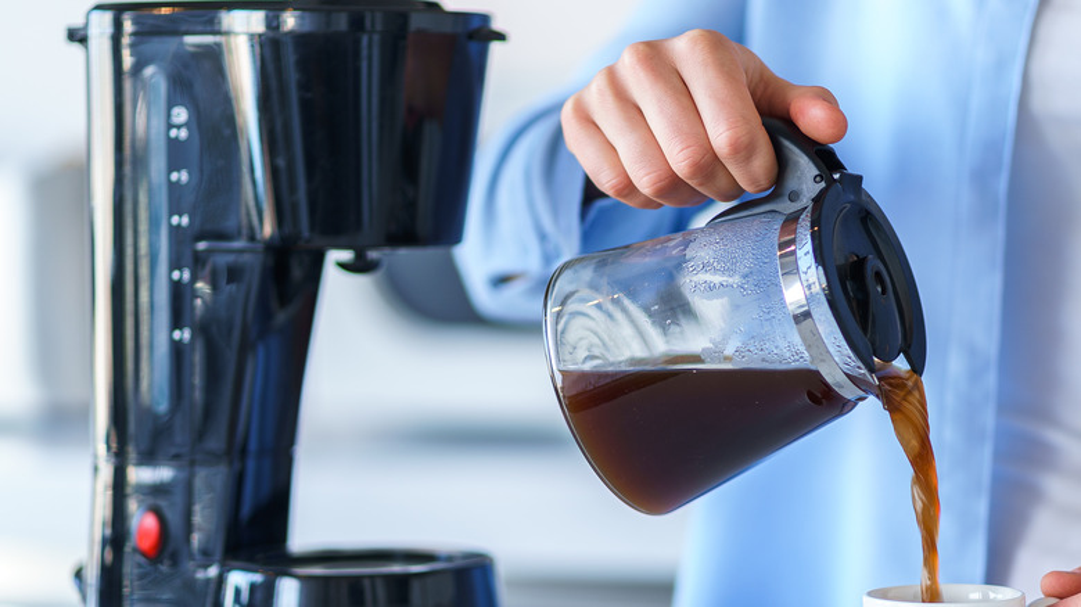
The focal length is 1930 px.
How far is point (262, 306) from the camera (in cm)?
75.2
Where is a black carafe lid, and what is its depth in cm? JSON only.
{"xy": [848, 248], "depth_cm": 64.2}
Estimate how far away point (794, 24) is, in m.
0.878
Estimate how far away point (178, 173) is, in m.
0.730
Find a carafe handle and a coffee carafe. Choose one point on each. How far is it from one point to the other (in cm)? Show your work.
Carafe handle: at (792, 172), depth ~ 66.7 cm
Coffee carafe: at (731, 330), depth ~ 65.0 cm
Offset in the image plane ~ 5.9 cm
Depth offset = 66.7 - 65.0 = 1.7 cm
Distance = sqrt(offset in the image plane**2 + depth offset**2) = sqrt(5.9**2 + 1.7**2) = 6.1 cm
